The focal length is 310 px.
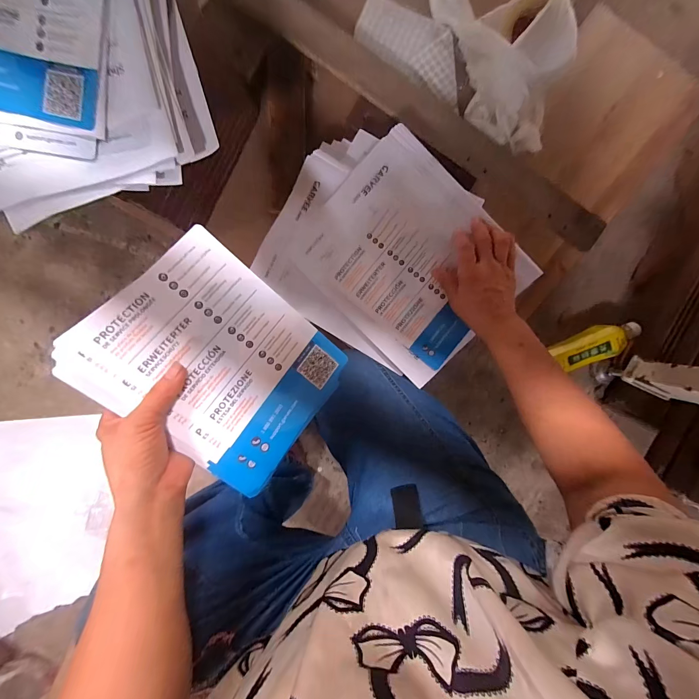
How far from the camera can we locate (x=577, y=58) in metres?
0.649

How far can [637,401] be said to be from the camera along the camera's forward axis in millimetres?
602

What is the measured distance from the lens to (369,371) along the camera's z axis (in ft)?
1.491

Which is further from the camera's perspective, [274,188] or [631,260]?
[631,260]

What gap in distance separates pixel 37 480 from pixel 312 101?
3.605 ft

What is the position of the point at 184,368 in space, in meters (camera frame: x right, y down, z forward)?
(-0.151, 0.017, 0.285)

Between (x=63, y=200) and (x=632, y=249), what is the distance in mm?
937

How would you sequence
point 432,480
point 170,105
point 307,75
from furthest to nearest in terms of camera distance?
point 307,75 → point 432,480 → point 170,105

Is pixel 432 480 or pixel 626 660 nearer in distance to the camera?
pixel 626 660

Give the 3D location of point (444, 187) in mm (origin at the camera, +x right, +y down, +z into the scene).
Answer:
(130, -222, 426)

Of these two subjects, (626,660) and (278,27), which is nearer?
(626,660)

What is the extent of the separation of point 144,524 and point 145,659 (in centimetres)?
9.8

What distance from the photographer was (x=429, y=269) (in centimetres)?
44.6

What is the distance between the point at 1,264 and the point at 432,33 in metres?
0.982

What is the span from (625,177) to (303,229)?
690 mm

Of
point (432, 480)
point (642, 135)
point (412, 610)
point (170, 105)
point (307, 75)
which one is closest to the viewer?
point (412, 610)

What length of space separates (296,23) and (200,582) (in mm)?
735

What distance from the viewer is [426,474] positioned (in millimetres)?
392

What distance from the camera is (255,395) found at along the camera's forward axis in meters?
0.319

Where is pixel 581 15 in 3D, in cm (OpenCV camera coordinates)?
(46.7, -67.2, 62.6)

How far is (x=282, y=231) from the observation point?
477 mm

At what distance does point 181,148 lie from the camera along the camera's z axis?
302mm

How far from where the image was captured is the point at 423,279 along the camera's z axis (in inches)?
17.64
